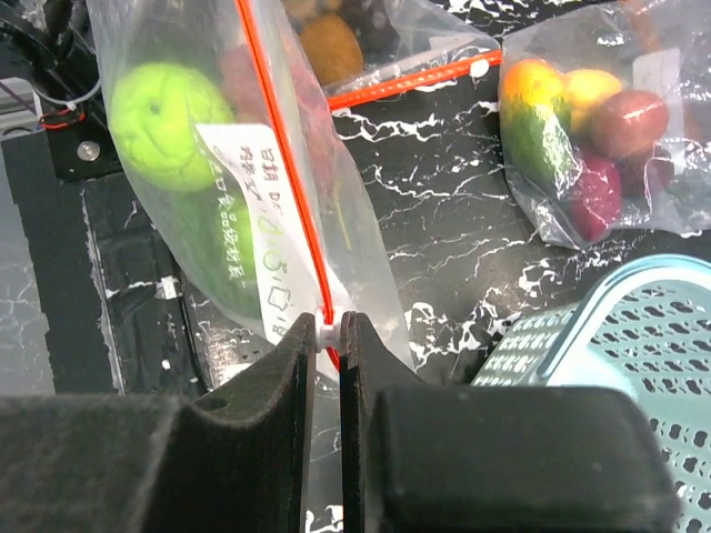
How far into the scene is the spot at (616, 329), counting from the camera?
14.3in.
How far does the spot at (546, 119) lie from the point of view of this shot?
15.6in.
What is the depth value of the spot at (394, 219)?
16.9in.
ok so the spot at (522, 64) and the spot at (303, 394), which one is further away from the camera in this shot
The spot at (522, 64).
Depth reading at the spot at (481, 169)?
17.6in.
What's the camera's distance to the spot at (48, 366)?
15.0in.
